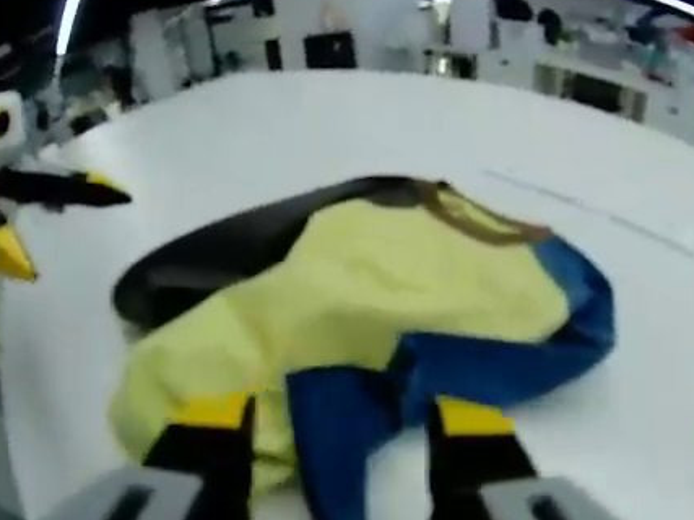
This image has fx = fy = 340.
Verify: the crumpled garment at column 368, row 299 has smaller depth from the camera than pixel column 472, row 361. No.
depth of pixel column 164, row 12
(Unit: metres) 3.831 m.
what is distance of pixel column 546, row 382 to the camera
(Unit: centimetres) 16.4 cm.
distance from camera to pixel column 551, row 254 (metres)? 0.262 m.
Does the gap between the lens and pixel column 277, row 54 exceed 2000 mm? Yes.
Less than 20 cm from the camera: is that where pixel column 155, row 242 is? No.
